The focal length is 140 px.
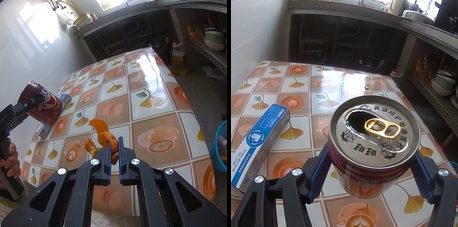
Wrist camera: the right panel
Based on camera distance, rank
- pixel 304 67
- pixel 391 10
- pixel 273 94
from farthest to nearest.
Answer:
1. pixel 391 10
2. pixel 304 67
3. pixel 273 94

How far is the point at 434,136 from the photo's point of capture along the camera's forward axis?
943mm

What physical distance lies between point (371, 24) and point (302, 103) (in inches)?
43.77

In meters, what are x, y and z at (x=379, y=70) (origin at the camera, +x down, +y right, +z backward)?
(-0.391, 0.308, -1.195)

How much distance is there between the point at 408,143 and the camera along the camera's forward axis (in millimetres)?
87

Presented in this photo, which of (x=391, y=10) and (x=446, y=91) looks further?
(x=391, y=10)

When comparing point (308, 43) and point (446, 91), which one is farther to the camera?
point (308, 43)

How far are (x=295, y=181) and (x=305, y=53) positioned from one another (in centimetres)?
156.8

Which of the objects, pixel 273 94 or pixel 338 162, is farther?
pixel 273 94

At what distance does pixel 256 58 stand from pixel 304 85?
361 mm

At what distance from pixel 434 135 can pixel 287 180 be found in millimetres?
1175

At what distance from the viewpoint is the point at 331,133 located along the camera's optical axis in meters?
0.094

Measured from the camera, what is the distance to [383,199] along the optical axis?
0.196 meters

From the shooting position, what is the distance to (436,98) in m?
0.726

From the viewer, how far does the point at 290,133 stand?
0.280 metres

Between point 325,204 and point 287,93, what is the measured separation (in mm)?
309

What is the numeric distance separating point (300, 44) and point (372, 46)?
31.25 inches

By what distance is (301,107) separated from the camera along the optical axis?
1.133ft

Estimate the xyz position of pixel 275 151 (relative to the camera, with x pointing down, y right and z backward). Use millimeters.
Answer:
(74, -137, -240)

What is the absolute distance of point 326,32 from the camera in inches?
49.37

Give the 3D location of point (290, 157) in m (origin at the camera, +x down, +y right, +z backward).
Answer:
(0.082, -0.105, -0.238)

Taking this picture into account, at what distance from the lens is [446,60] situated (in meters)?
0.898

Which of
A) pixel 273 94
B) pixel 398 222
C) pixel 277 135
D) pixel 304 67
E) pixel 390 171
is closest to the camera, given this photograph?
pixel 390 171
